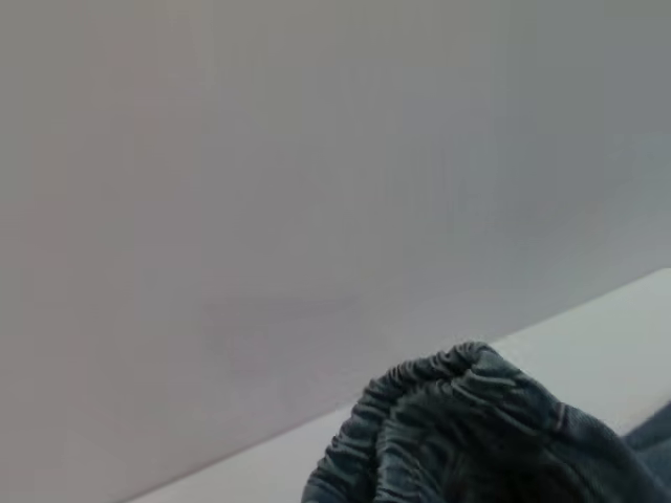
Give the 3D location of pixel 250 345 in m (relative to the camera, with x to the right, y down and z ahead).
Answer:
(-0.046, 0.054, 0.378)

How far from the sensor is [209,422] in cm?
39.8

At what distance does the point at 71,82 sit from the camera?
267 millimetres

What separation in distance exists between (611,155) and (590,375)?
144 millimetres

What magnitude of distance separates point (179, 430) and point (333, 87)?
225 mm

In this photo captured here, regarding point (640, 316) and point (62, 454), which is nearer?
point (62, 454)

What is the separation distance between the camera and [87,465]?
37.9 cm

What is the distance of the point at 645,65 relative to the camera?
37.4cm

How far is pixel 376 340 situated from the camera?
0.417m

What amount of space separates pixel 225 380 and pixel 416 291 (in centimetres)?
13.1

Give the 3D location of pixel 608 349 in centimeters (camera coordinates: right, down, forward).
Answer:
(19.1, 6.4, 43.9)

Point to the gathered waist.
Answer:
[451,419]

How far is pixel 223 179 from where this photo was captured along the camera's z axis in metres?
0.317

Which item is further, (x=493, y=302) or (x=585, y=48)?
(x=493, y=302)

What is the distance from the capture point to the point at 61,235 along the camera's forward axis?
30.1 centimetres

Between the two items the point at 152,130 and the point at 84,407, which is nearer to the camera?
the point at 152,130

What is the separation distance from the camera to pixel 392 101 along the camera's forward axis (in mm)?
329

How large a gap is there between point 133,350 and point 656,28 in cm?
34.1
